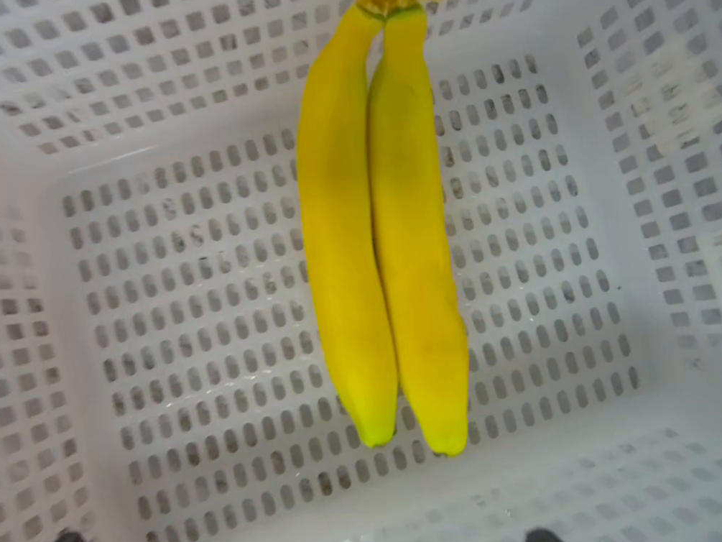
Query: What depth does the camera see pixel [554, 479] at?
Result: Approx. 22.3 centimetres.
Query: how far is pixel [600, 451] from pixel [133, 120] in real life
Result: Approx. 25.9 centimetres.
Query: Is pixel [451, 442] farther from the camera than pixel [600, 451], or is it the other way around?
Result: Pixel [600, 451].
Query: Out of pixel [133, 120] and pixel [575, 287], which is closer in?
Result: Pixel [133, 120].
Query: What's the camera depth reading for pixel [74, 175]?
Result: Approx. 22.7 centimetres.
